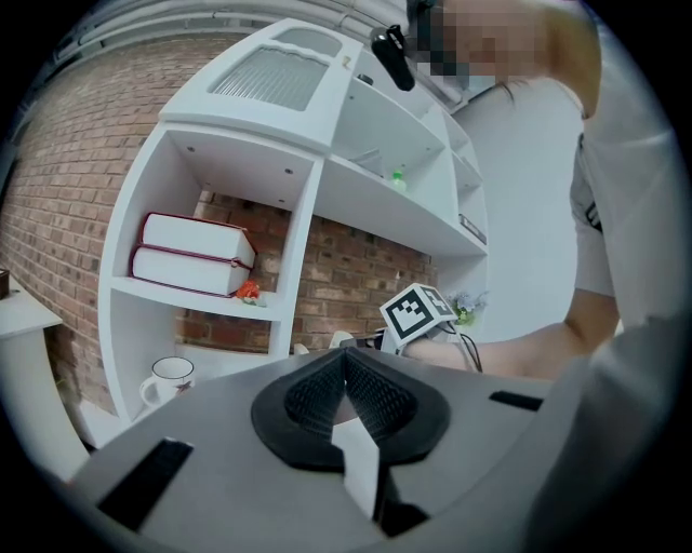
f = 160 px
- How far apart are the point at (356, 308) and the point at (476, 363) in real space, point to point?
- 18.4 inches
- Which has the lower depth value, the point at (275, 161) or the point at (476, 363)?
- the point at (476, 363)
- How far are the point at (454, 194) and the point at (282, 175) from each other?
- 19.2 inches
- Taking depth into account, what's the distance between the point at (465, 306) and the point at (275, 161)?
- 27.6 inches
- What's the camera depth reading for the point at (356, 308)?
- 23.8 inches
